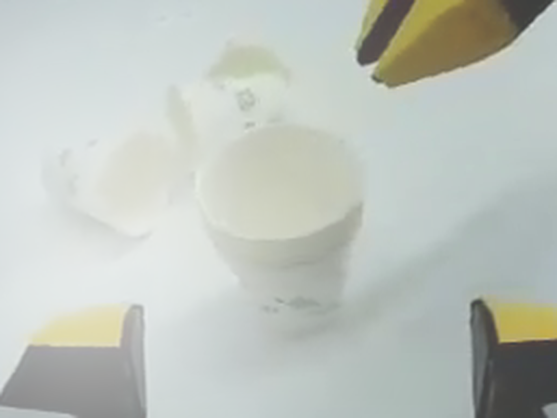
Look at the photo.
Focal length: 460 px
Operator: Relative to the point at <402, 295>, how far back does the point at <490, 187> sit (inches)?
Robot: around 1.7 inches
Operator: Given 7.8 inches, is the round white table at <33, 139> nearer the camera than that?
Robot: no
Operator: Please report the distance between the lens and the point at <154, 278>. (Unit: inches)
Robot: around 11.9 inches
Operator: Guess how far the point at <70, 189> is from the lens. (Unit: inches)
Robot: around 12.1 inches
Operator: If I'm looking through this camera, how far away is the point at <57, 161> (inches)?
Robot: around 12.3 inches
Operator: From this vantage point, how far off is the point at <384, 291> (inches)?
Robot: around 10.8 inches
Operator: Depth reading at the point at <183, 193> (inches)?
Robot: around 13.9 inches
